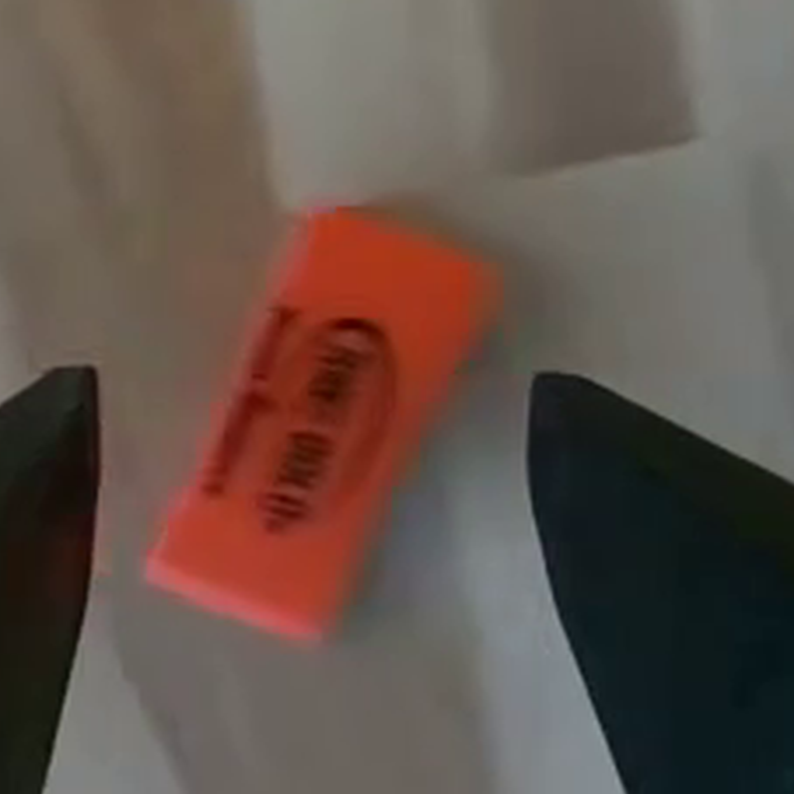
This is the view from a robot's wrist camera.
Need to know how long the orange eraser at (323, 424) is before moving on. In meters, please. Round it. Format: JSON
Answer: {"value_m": 0.05}
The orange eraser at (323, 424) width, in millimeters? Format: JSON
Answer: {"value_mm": 20}
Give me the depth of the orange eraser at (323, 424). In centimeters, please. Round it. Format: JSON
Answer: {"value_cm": 12}
